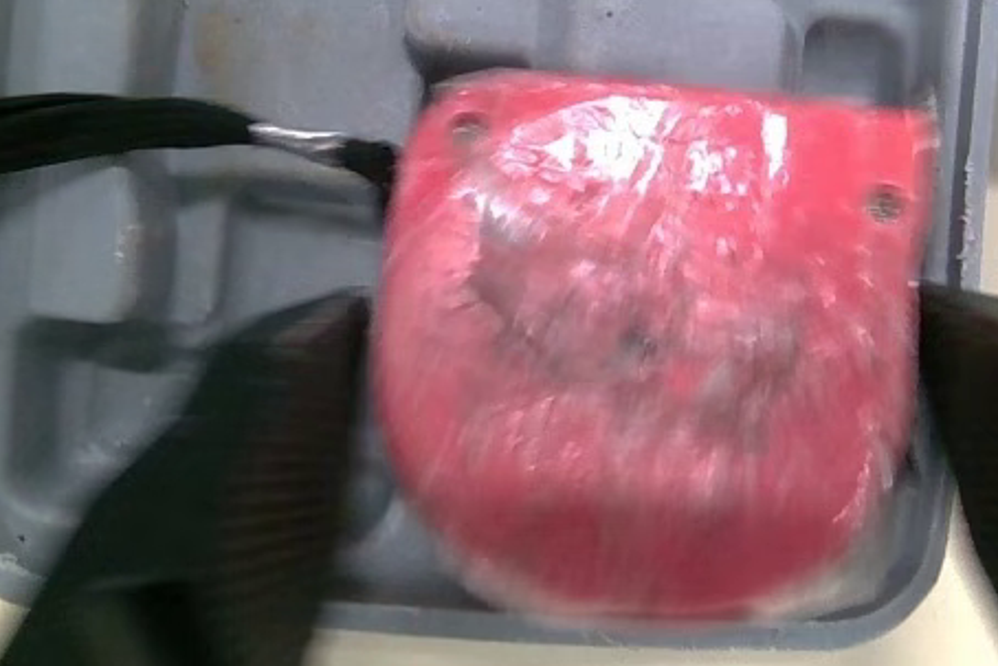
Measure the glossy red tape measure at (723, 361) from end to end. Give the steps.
Real span ≈ 5.5 cm
Opposite edges: (376, 328), (912, 379)
Span in the image = √((912 - 376)² + (379 - 328)²) = 538 px
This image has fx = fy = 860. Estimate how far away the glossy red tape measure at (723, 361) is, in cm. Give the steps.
Distance from the camera = focal length × real span / span in the image = 860 × 5.5 / 538 = 8.8 cm
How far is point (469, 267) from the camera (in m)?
0.088
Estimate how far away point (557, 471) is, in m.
0.083
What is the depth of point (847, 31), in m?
0.112
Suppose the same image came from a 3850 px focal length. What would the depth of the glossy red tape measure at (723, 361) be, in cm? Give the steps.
Distance from the camera = focal length × real span / span in the image = 3850 × 5.5 / 538 = 39.4 cm
